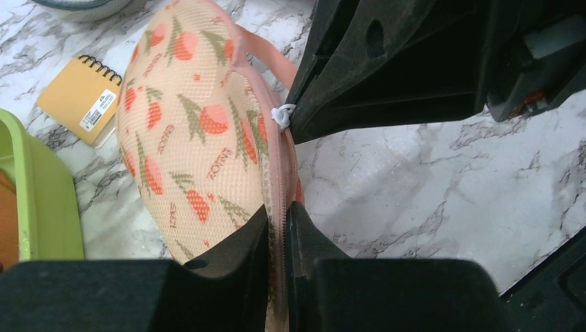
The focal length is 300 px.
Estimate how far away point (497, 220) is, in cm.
25.4
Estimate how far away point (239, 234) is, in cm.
9.9
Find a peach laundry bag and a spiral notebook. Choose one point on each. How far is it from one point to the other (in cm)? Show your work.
Peach laundry bag: at (206, 141), depth ≈ 18.6 cm
Spiral notebook: at (78, 98), depth ≈ 34.2 cm
Difference in the image plane ≈ 20.5 cm
Depth difference = 34.2 - 18.6 = 15.6 cm
Total distance = sqrt(difference in the image plane^2 + depth difference^2) = sqrt(20.5^2 + 15.6^2) = 25.8 cm
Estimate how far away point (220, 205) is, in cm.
17.3
